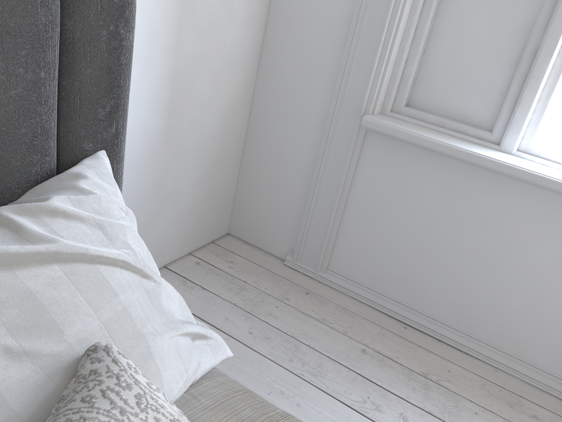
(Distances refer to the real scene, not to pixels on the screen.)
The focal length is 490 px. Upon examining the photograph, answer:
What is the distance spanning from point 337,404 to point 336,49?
1.38 metres

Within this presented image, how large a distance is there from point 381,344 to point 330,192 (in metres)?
0.69

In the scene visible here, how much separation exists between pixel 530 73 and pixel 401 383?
48.1 inches

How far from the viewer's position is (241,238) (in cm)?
254

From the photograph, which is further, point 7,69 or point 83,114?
point 83,114

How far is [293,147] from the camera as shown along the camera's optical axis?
2247 mm

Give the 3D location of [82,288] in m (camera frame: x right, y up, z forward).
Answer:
(-0.29, -0.12, 0.71)

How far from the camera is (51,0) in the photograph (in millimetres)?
740

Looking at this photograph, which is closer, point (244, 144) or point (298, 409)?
point (298, 409)

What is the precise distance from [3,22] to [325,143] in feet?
5.14

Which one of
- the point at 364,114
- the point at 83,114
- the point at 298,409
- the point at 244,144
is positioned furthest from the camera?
the point at 244,144

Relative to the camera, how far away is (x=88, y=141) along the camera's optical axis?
2.92 ft

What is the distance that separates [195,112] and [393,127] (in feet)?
2.59

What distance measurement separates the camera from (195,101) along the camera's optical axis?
1.93m

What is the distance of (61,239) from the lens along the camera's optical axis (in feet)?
2.34

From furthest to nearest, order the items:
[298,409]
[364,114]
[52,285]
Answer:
[364,114], [298,409], [52,285]

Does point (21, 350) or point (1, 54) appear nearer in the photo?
point (21, 350)

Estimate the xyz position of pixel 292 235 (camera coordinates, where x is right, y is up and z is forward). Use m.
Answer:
(0.06, -0.13, 2.38)

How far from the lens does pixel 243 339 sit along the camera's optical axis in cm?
184

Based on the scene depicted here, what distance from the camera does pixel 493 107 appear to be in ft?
6.31

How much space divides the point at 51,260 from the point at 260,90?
5.55 ft

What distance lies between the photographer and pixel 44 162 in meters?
0.83

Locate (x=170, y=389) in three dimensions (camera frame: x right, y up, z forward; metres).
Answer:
(-0.18, -0.29, 0.79)
